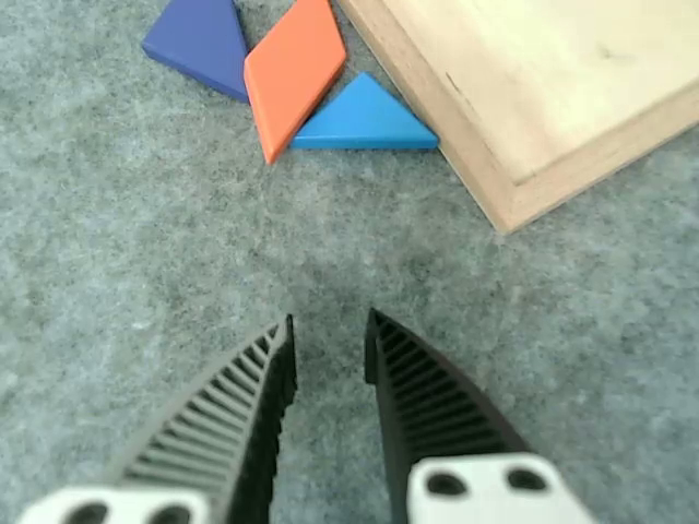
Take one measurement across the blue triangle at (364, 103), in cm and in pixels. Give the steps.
Physical size ≈ 2.5 cm
Edge pixels: (364, 72), (364, 147)
Size in pixels = 147 − 72 = 75 px
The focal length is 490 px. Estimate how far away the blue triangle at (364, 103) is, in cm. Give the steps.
Depth = focal length × physical size / size in pixels = 490 × 2.5 / 75 = 16.3 cm
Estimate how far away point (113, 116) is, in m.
0.170
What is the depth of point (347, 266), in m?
0.154
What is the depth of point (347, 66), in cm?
17.1
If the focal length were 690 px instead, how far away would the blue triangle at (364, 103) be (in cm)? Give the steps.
Depth = focal length × physical size / size in pixels = 690 × 2.5 / 75 = 23.0 cm
